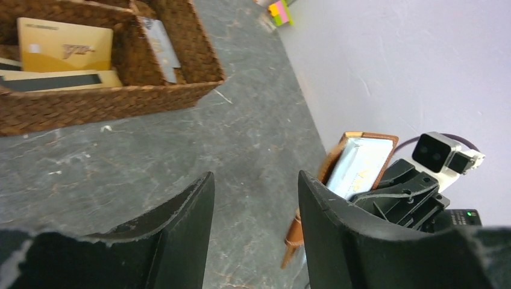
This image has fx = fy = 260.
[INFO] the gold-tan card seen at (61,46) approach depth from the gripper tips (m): 0.169
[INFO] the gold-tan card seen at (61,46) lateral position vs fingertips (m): 0.203 left
